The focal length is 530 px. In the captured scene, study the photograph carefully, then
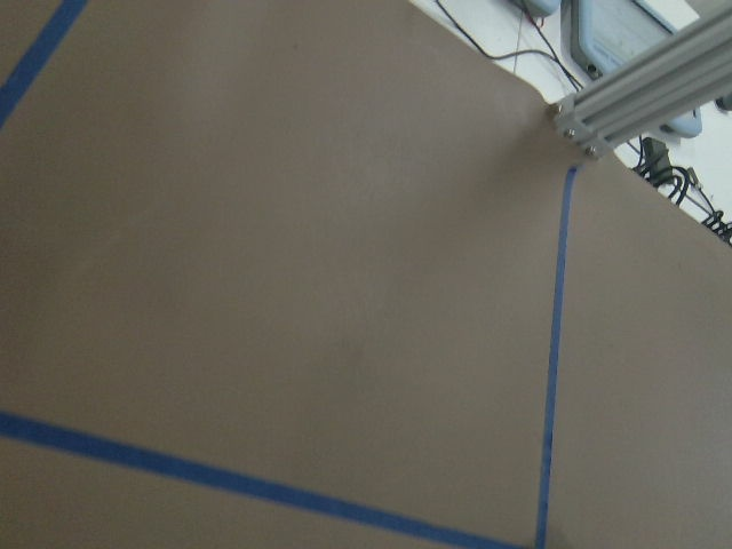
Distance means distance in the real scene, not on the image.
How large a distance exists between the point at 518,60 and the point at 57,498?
2.263 feet

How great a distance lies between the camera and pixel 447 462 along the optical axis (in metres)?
0.34

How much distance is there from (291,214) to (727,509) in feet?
1.61

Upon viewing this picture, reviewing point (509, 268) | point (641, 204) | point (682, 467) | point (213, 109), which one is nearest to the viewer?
point (213, 109)

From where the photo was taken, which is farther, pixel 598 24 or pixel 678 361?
pixel 598 24

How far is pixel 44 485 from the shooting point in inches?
8.84

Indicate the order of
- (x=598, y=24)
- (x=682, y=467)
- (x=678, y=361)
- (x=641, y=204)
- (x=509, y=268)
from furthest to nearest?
1. (x=598, y=24)
2. (x=641, y=204)
3. (x=678, y=361)
4. (x=682, y=467)
5. (x=509, y=268)

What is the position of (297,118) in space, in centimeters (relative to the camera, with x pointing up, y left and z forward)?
(10.4, 4.5, 34.9)

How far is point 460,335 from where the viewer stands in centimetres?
37.5

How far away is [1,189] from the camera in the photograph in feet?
0.80

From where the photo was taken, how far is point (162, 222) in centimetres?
28.1

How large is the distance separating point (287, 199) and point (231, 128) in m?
0.05

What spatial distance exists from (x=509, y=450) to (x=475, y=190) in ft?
0.65

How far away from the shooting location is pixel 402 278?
0.36 m

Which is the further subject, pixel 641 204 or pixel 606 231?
pixel 641 204

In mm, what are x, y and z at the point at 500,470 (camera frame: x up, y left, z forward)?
(-130, -90, 358)

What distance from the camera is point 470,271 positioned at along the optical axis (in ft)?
1.30

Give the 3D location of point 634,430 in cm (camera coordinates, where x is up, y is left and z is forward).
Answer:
(-12.9, -22.6, 44.9)

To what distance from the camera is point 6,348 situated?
9.05 inches

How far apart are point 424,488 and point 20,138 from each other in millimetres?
288

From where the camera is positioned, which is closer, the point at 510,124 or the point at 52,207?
the point at 52,207

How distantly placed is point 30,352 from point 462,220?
29.2cm

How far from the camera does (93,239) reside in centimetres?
26.0
